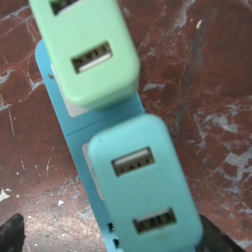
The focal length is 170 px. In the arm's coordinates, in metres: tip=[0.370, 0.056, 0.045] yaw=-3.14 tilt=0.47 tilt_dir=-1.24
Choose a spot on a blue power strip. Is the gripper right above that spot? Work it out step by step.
Blue power strip: pixel (79, 126)
Going straight down, the gripper lands at: (105, 215)
Offset right in the picture ≈ -0.015 m
Offset up in the picture ≈ 0.049 m
Picture right, in the arm's axes = (cos(yaw), sin(yaw)) = (cos(-3.14), sin(-3.14)) = (-1.000, -0.002)
Picture up, in the arm's axes = (-sin(yaw), cos(yaw)) = (0.002, -1.000)
Move = offset right · picture right + offset up · picture up = -0.015 · (-1.000, -0.002) + 0.049 · (0.002, -1.000) = (0.015, -0.049) m
Goal = tip + move = (0.370, 0.056) + (0.015, -0.049) = (0.385, 0.007) m
Distance to move = √(0.015² + (-0.049)²) = 0.051 m
Lined up (within 0.02 m)? 0.051 ≥ 0.02, so no
